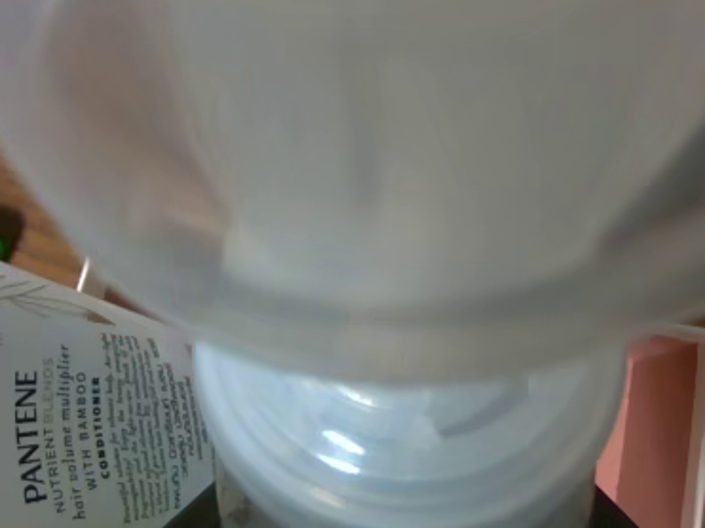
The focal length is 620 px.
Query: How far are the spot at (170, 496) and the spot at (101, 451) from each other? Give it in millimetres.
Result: 19 mm
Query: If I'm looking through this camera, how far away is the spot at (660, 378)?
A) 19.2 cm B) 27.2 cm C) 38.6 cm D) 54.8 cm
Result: A
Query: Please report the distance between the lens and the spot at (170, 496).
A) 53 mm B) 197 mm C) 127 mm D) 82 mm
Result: C
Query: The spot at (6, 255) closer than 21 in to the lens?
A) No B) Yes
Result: B
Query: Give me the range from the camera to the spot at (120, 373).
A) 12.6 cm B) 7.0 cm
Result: A
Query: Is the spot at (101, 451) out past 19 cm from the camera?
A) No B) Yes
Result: A
